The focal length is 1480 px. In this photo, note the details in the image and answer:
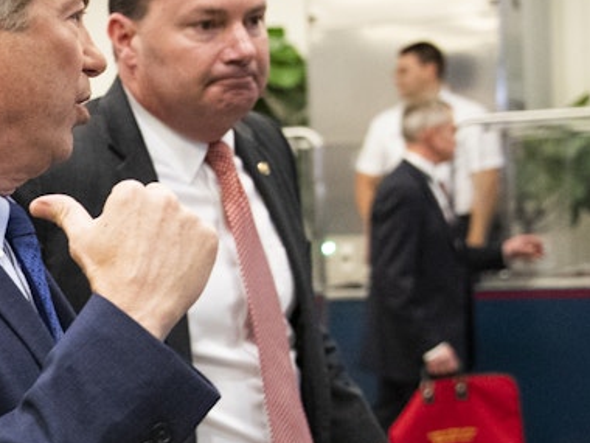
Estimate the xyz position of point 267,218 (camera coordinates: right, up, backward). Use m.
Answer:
(-0.05, 0.01, -2.49)

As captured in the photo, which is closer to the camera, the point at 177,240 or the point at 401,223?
the point at 177,240

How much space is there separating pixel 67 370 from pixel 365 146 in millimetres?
6735

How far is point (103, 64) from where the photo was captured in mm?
1463

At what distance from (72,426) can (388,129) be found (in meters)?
6.58

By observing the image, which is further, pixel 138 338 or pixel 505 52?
pixel 505 52

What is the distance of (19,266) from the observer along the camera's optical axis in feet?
4.79

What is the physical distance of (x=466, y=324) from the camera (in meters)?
5.58

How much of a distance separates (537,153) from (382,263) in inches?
46.2

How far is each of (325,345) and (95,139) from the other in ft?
1.82

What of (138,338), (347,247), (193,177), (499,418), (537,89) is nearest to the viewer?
(138,338)

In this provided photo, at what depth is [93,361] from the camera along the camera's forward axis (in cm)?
115

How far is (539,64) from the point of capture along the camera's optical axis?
958cm

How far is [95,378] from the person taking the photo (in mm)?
1146

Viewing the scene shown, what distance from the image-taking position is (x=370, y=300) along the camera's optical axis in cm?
558

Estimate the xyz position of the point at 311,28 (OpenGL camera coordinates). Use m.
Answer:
(0.09, 1.04, -8.10)

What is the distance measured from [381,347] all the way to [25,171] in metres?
4.28

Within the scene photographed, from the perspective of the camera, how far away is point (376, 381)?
644cm

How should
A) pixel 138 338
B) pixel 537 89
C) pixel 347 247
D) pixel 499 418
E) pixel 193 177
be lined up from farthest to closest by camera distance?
pixel 537 89
pixel 347 247
pixel 499 418
pixel 193 177
pixel 138 338

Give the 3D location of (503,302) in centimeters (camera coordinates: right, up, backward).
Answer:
(85, -33, -611)

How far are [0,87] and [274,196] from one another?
1.21 meters

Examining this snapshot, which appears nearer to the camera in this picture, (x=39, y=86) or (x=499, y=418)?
(x=39, y=86)

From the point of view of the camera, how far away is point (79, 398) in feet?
3.72
